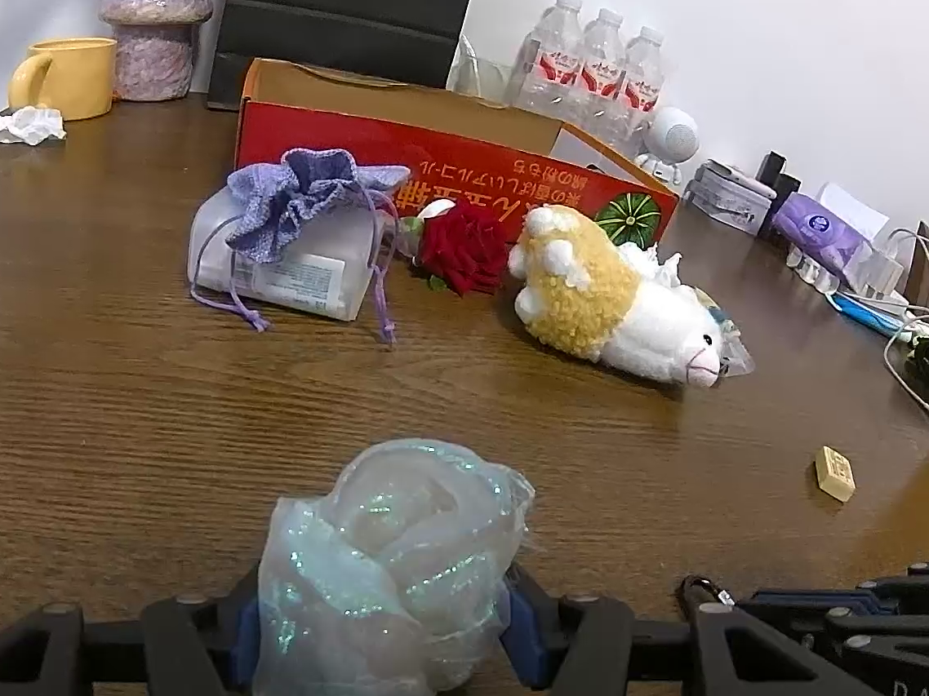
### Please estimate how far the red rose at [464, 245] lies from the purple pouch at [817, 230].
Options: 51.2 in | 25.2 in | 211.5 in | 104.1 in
25.2 in

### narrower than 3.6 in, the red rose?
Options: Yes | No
Yes

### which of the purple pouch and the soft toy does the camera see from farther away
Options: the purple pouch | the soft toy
the purple pouch

